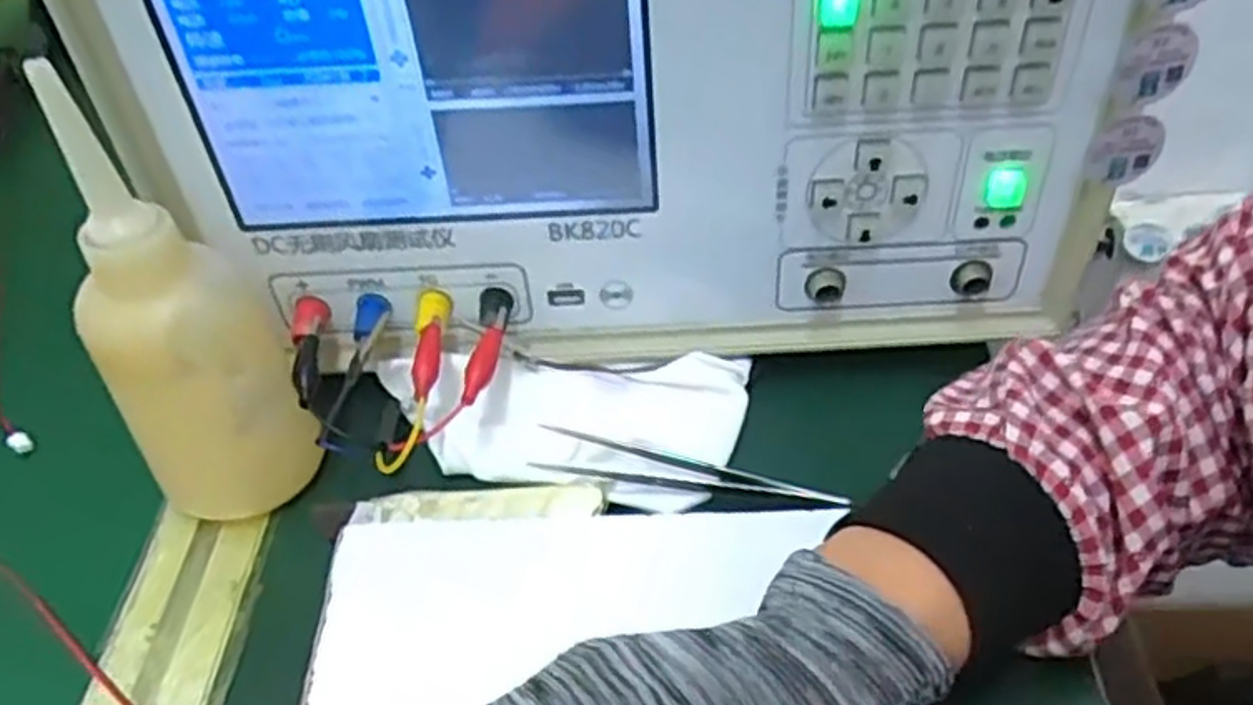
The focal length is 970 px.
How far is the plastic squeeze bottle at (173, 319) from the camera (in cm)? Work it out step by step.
Endpoints: (35, 57), (274, 509)
True size ≈ 18.0 cm
Size in the image = sqrt((274 - 35)^2 + (509 - 57)^2) = 511 px
Distance = focal length * true size / size in the image = 970 * 18.0 / 511 = 34.2 cm
